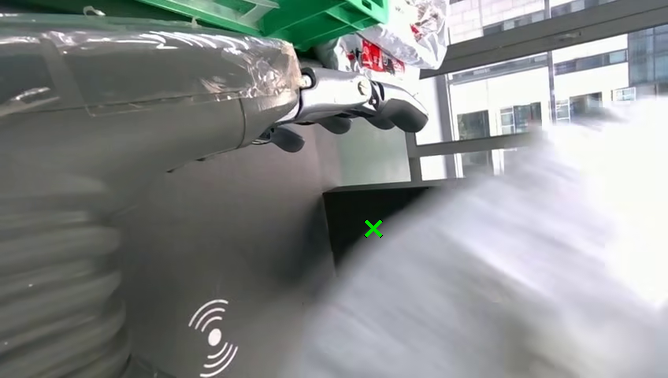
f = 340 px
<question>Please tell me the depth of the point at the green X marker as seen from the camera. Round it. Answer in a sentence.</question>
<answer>Seen from the camera, the point at the green X marker lies at a depth of 13 inches.</answer>
